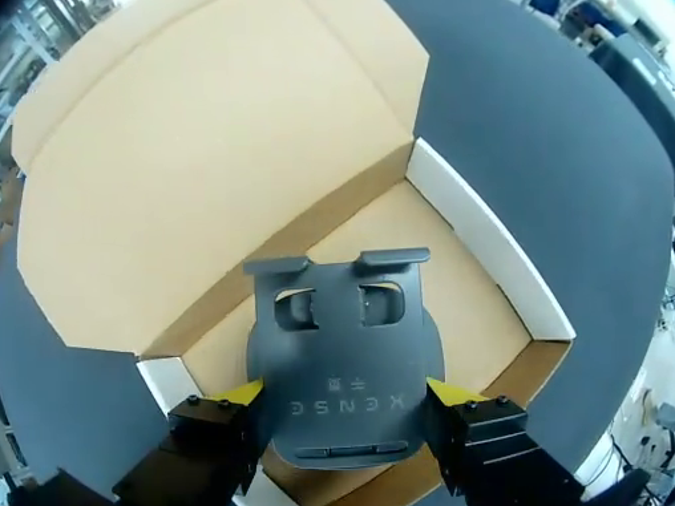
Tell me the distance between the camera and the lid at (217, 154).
Around 0.114m
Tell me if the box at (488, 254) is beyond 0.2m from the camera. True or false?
False
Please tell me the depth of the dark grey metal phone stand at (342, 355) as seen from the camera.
Around 0.097m
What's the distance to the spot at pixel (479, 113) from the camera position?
Around 0.196m
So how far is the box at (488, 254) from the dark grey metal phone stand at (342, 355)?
Around 0.107m
